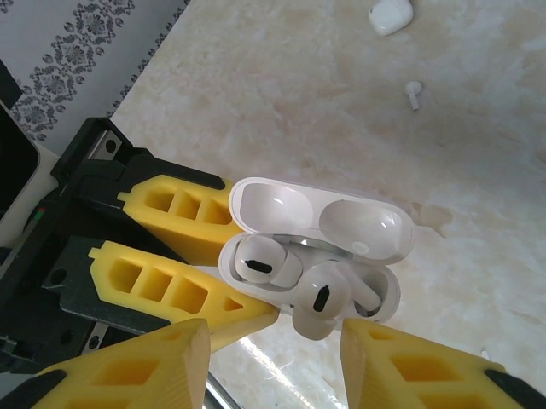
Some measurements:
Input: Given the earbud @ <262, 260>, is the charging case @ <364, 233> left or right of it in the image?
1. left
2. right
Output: 2
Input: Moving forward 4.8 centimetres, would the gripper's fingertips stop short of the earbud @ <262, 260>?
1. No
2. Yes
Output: 1
